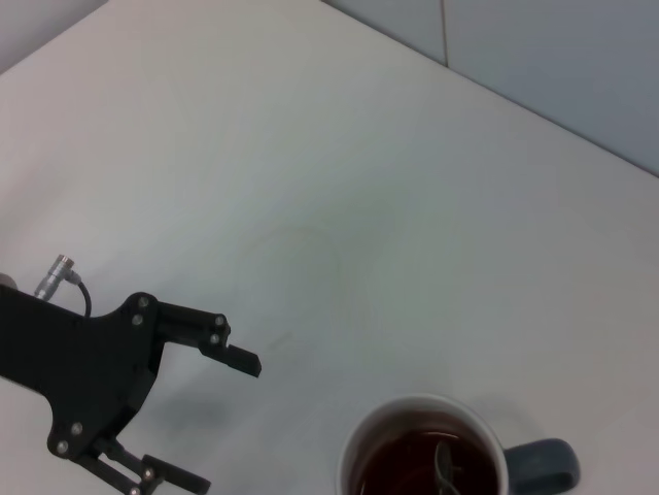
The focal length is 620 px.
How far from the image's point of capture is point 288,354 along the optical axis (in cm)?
43.3

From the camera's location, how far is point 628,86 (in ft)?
1.345

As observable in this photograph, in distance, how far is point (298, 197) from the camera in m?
0.507

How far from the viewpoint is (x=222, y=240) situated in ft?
1.632

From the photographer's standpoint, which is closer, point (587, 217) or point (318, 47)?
point (587, 217)

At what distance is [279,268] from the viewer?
47.3cm

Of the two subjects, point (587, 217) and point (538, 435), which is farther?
point (587, 217)

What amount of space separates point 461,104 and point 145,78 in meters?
0.316

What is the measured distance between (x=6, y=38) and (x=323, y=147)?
1.302 feet

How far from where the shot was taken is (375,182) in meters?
0.499

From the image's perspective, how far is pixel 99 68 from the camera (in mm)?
650

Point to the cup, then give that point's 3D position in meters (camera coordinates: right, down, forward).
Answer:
[412,438], at (0.041, 0.102, 0.337)

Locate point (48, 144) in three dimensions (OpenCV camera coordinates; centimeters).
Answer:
(-27.4, -9.9, 60.1)

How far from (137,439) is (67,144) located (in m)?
0.310

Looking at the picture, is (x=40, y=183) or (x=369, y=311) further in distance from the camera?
(x=40, y=183)

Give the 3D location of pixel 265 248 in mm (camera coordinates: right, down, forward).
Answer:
(-56, -1, 486)

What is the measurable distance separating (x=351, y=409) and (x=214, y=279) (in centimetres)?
15.1

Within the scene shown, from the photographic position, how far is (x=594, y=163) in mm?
467
